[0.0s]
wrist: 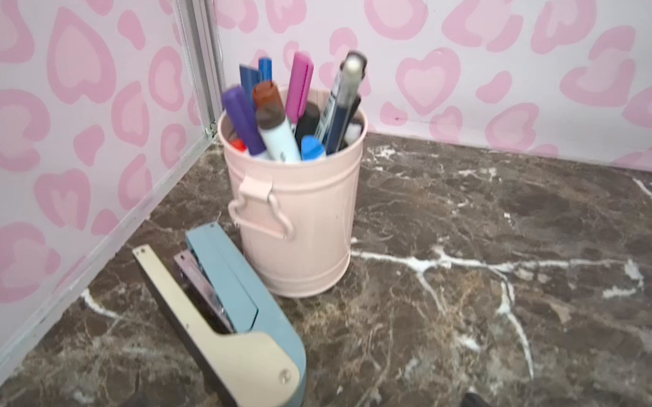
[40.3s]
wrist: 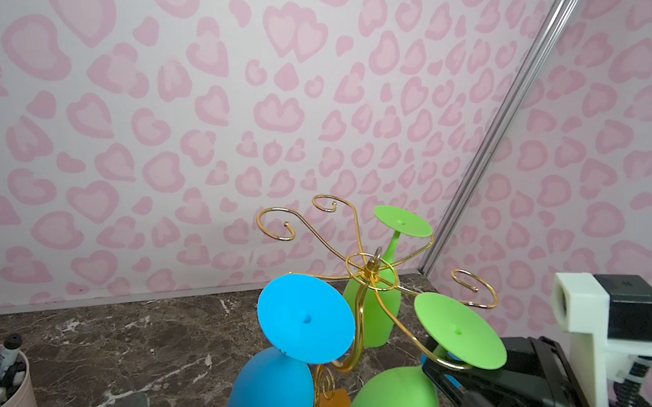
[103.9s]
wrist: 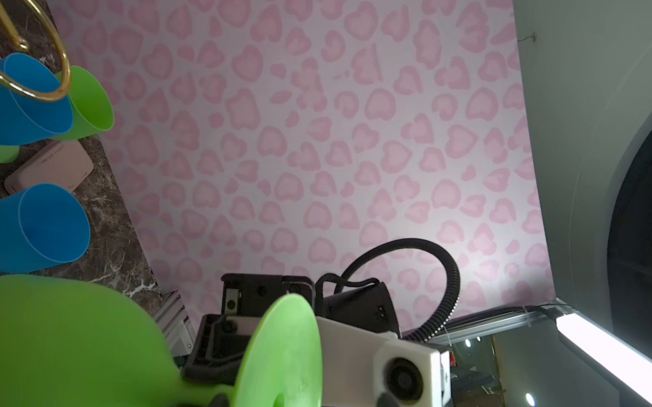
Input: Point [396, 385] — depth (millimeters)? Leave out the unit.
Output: 169
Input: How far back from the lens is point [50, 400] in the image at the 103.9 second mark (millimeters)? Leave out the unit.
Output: 107
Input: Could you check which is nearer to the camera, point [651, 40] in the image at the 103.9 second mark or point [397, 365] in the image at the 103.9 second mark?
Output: point [397, 365] in the image at the 103.9 second mark
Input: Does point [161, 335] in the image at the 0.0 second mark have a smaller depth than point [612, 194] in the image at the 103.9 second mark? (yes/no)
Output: Yes.
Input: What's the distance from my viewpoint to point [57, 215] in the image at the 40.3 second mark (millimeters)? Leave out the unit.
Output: 496
